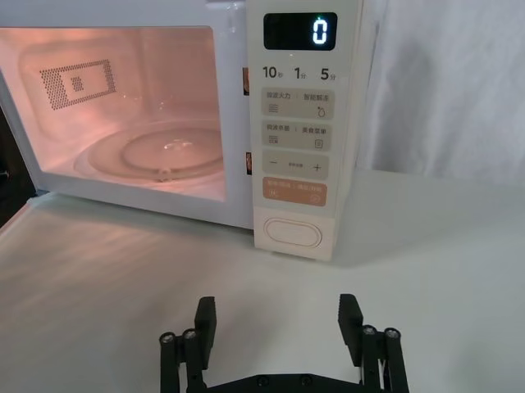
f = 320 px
How far back from the lens is the oval cream button? Measure in centimetres. 31.7
The oval cream button — real length? Measure in centimetres. 5.6
How far is the display from where the picture was taken? Measure in centimetres. 22.3
